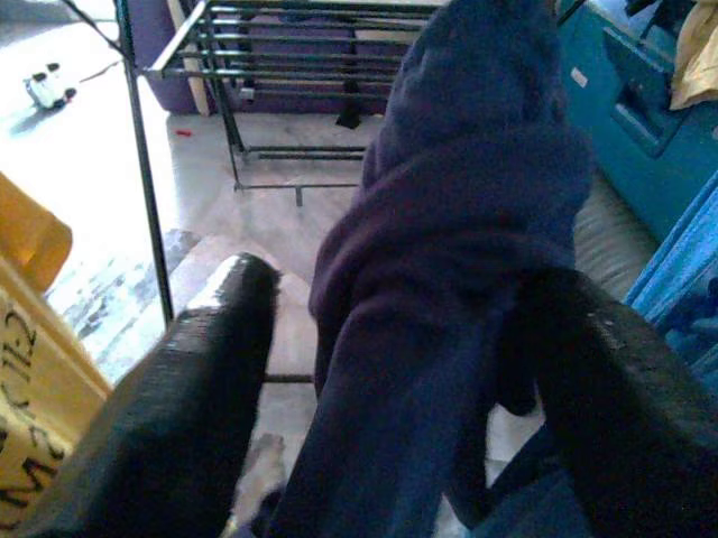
I'd like the distance from the camera to the dark navy garment near (449, 258). Give it in metres. No need to be exact. Use a full sentence. The photo places the dark navy garment near (449, 258) at a depth of 0.08 meters.
Estimate how far from the lens the spot at pixel (666, 57) is. Give it in metres. No need to be exact. Use a full sentence. The depth of the spot at pixel (666, 57) is 0.51 meters.
At what distance from the camera does the spot at pixel (604, 258) appear in metres? No need to be exact. Use a full sentence. The camera's distance to the spot at pixel (604, 258) comes out to 0.58 meters.
Distance of the spot at pixel (604, 258) relative to the dark navy garment near (449, 258) in metres? No need to be exact. Use a full sentence. In the real scene, the dark navy garment near (449, 258) and the spot at pixel (604, 258) are separated by 0.57 meters, point to point.
Depth to the spot at pixel (434, 318), please. Give it in metres. No need to be exact. Use a full sentence. From the lens, the spot at pixel (434, 318) is about 0.08 meters away.
Quick sanity check: the spot at pixel (390, 321) more than 0.036 meters out from the camera? (Y/N) Y.
